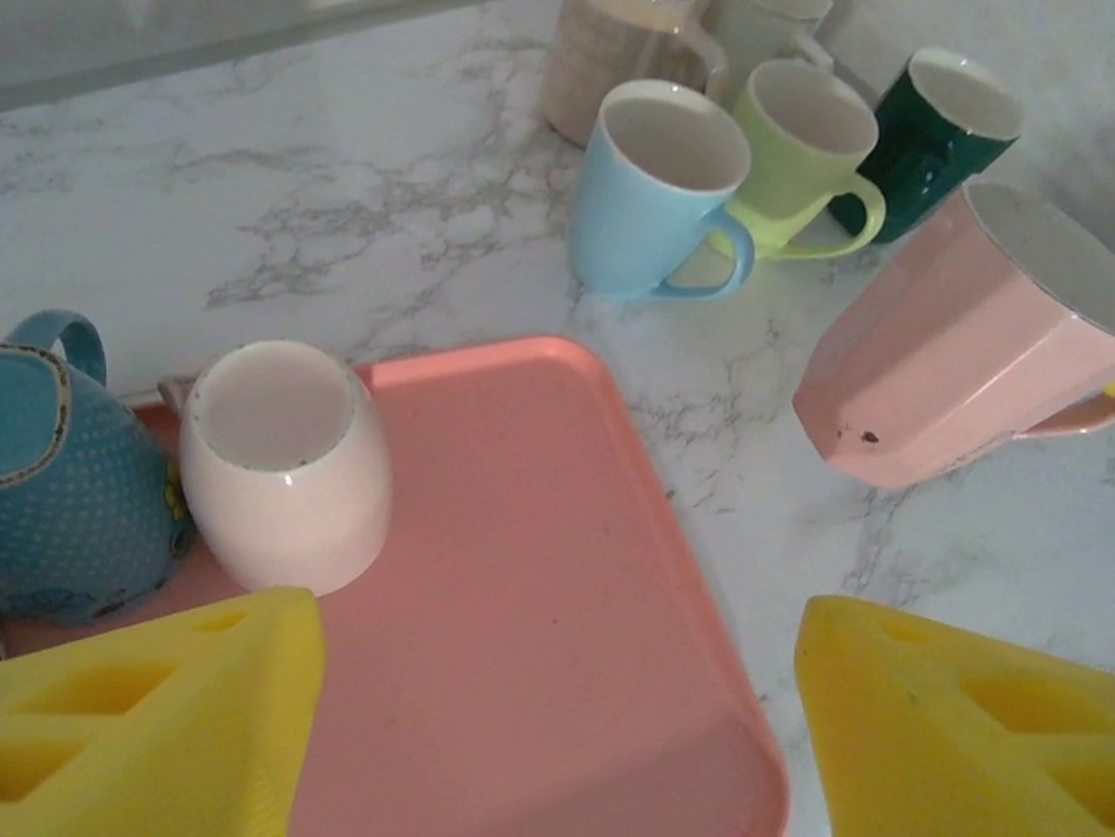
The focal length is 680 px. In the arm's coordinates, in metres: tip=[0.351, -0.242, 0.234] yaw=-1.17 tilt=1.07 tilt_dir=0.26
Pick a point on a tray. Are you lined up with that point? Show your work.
Tray: pixel (535, 679)
Where the gripper would land, going straight down: (429, 751)
Offset right in the picture ~ 0.043 m
Offset up in the picture ~ 0.031 m
Picture right, in the arm's axes = (cos(yaw), sin(yaw)) = (cos(-1.17), sin(-1.17)) = (0.390, -0.921)
Picture up, in the arm's axes = (-sin(yaw), cos(yaw)) = (0.921, 0.390)
Move = offset right * picture right + offset up * picture up = 0.043 * (0.390, -0.921) + 0.031 * (0.921, 0.390) = (0.045, -0.028) m
Goal = tip + move = (0.351, -0.242) + (0.045, -0.028) = (0.396, -0.270) m
Length of the move = sqrt(0.045**2 + (-0.028)**2) = 0.053 m
Lined up (within 0.02 m)? 0.053 >= 0.02, so no
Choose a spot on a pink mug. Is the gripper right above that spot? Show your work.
Pink mug: pixel (978, 347)
Where the gripper would land, going straight down: (429, 751)
Offset right in the picture ~ 0.156 m
Offset up in the picture ~ 0.114 m
Picture right, in the arm's axes = (cos(yaw), sin(yaw)) = (cos(-1.17), sin(-1.17)) = (0.390, -0.921)
Picture up, in the arm's axes = (-sin(yaw), cos(yaw)) = (0.921, 0.390)
Move = offset right * picture right + offset up * picture up = 0.156 * (0.390, -0.921) + 0.114 * (0.921, 0.390) = (0.166, -0.099) m
Goal = tip + move = (0.351, -0.242) + (0.166, -0.099) = (0.517, -0.341) m
Length of the move = sqrt(0.166**2 + (-0.099)**2) = 0.193 m
Lined up (within 0.02 m)? 0.193 >= 0.02, so no
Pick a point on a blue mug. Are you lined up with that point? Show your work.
Blue mug: pixel (94, 518)
Where the gripper would land, going straight down: (429, 751)
Offset right in the picture ~ -0.121 m
Offset up in the picture ~ 0.059 m
Picture right, in the arm's axes = (cos(yaw), sin(yaw)) = (cos(-1.17), sin(-1.17)) = (0.390, -0.921)
Picture up, in the arm's axes = (-sin(yaw), cos(yaw)) = (0.921, 0.390)
Move = offset right * picture right + offset up * picture up = -0.121 * (0.390, -0.921) + 0.059 * (0.921, 0.390) = (0.007, 0.134) m
Goal = tip + move = (0.351, -0.242) + (0.007, 0.134) = (0.358, -0.108) m
Length of the move = sqrt(0.007**2 + 0.134**2) = 0.134 m
Lined up (within 0.02 m)? 0.134 >= 0.02, so no
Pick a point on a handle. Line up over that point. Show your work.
Handle: pixel (47, 326)
Where the gripper would land, going straight down: (429, 751)
Offset right in the picture ~ -0.161 m
Offset up in the picture ~ 0.130 m
Picture right, in the arm's axes = (cos(yaw), sin(yaw)) = (cos(-1.17), sin(-1.17)) = (0.390, -0.921)
Picture up, in the arm's axes = (-sin(yaw), cos(yaw)) = (0.921, 0.390)
Move = offset right * picture right + offset up * picture up = -0.161 * (0.390, -0.921) + 0.130 * (0.921, 0.390) = (0.057, 0.199) m
Goal = tip + move = (0.351, -0.242) + (0.057, 0.199) = (0.408, -0.043) m
Length of the move = sqrt(0.057**2 + 0.199**2) = 0.207 m
Lined up already (within 0.02 m)? 0.207 >= 0.02, so no
